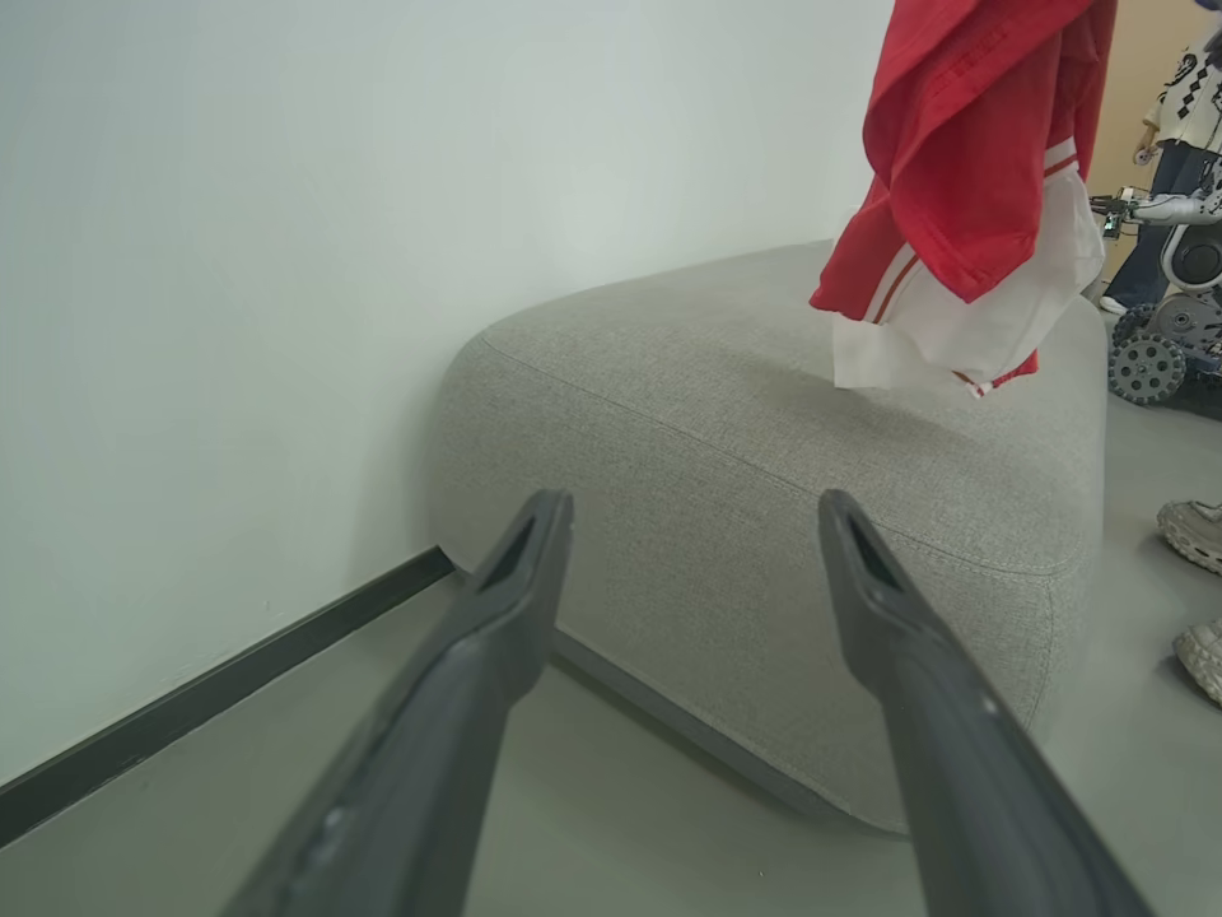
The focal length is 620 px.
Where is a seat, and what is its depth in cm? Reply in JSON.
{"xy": [737, 422], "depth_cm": 43.7}
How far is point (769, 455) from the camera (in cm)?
42.0
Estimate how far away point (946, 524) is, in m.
0.385
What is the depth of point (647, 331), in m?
0.519
